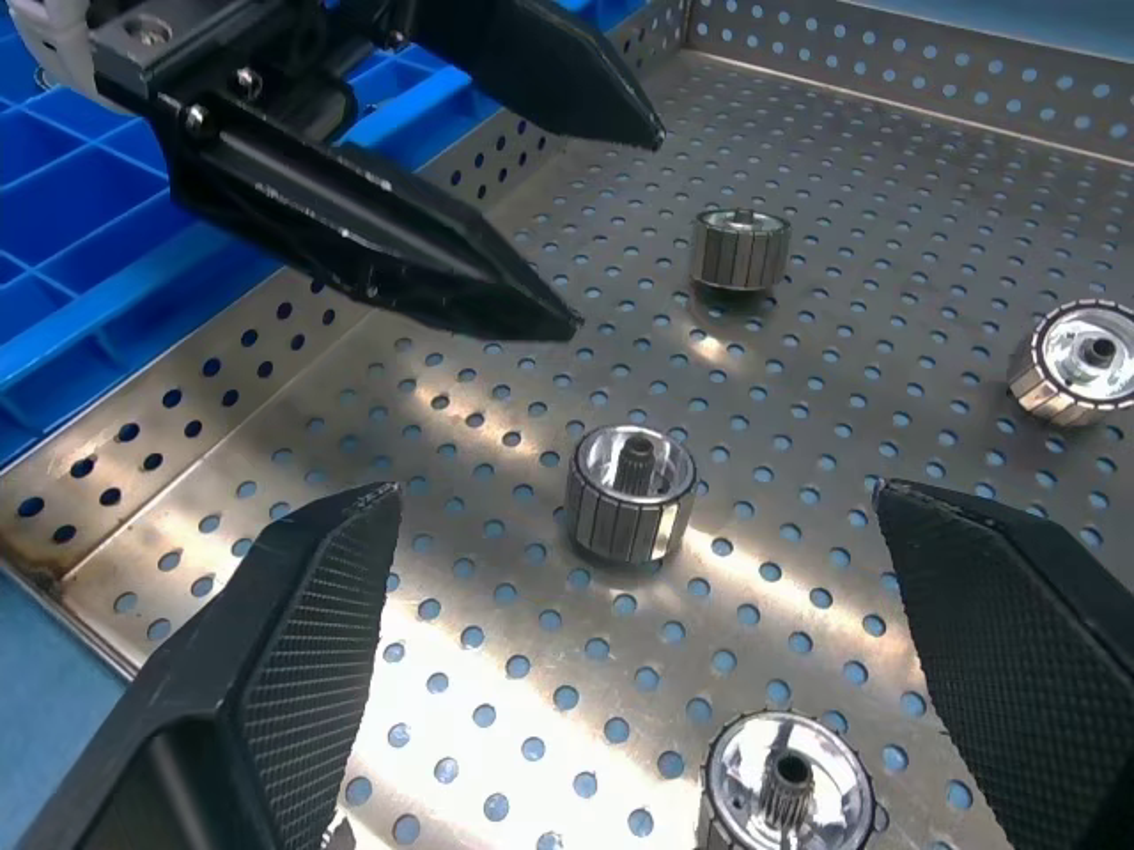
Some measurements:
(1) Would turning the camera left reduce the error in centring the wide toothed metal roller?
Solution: no
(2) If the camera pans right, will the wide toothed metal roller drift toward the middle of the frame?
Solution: yes
